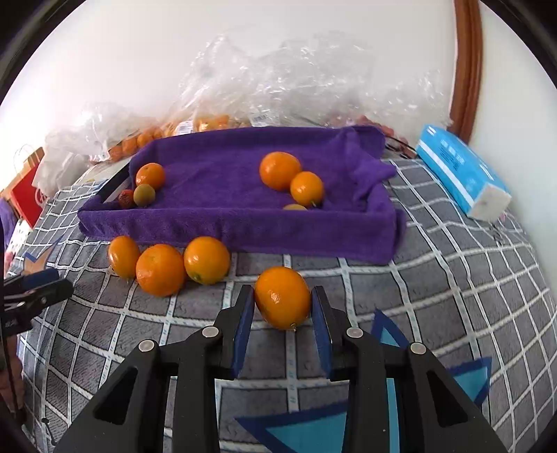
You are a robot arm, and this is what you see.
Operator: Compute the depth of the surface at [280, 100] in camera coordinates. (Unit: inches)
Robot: 11.9
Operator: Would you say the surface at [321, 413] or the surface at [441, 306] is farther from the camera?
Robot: surface at [441, 306]
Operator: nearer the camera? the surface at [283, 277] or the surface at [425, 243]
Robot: surface at [283, 277]
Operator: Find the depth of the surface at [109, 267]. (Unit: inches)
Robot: 6.2
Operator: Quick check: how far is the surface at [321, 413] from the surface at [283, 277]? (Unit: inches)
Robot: 3.1
